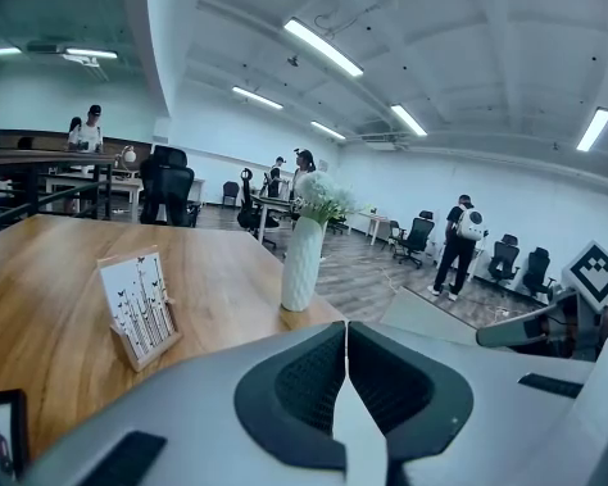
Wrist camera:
- Depth to the spot at <511, 309>, please. Use feet. Format: JSON
- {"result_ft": 6.5}
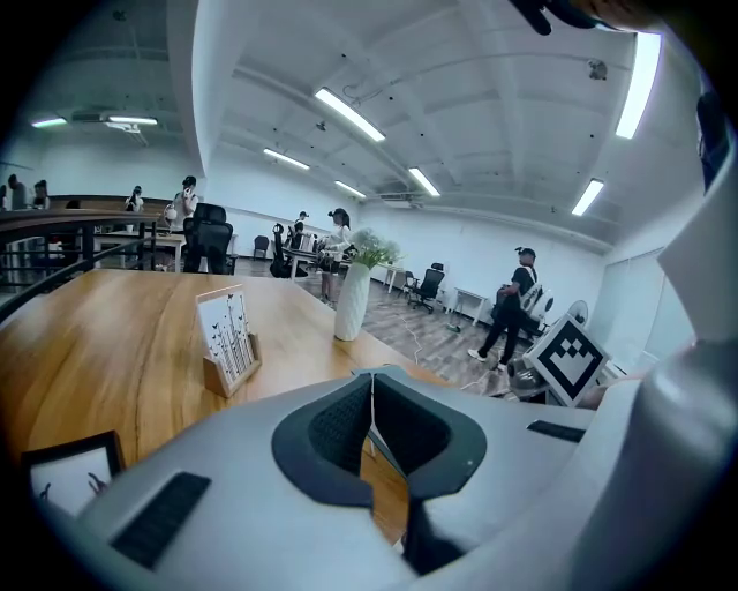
- Depth to the spot at <263, 178>, please. Use feet. Format: JSON
- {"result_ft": 13.5}
